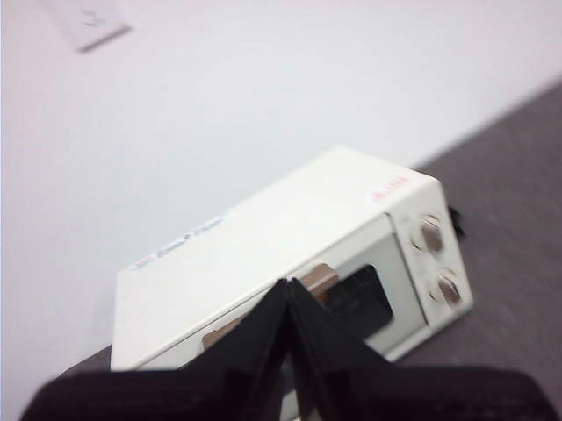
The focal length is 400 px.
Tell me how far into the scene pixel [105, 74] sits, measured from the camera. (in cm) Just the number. 66.0
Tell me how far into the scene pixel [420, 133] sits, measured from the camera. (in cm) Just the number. 86.7
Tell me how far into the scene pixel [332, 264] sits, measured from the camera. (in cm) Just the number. 39.0
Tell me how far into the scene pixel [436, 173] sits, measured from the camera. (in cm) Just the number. 81.2
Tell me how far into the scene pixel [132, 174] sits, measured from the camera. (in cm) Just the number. 71.6
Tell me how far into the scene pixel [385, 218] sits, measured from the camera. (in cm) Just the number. 39.1
